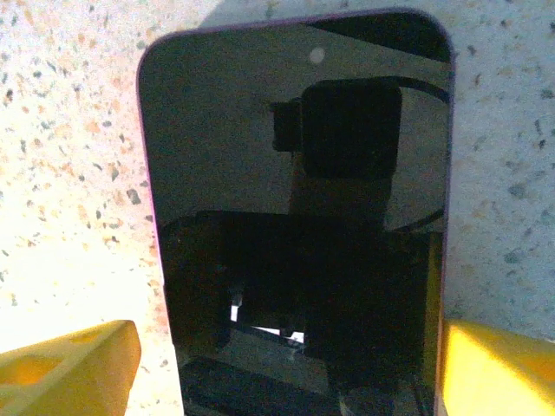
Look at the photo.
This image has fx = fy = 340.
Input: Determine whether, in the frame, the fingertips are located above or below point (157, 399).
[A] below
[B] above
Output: [B]
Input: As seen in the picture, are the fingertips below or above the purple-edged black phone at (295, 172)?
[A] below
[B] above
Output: [A]
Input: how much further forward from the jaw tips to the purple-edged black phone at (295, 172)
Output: 1.3 centimeters
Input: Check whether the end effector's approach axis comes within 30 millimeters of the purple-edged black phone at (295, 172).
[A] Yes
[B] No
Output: [B]
